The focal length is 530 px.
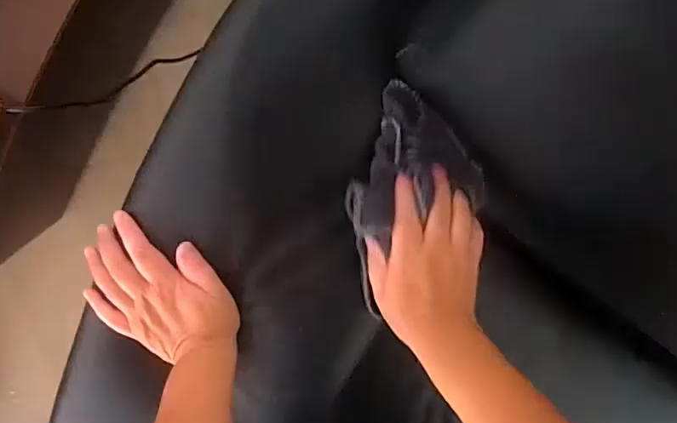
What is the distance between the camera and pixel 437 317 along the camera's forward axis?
413 mm

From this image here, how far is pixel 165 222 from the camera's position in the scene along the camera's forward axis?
42.6 cm

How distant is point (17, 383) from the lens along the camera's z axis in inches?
42.77

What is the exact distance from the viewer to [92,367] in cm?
44.4

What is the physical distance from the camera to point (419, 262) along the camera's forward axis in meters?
0.419

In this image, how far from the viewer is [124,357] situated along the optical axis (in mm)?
444

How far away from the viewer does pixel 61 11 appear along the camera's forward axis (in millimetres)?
476

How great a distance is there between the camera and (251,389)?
1.584 ft

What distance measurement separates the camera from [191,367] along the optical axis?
39.6 cm

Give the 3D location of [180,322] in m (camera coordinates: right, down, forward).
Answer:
(-0.132, 0.089, 0.417)
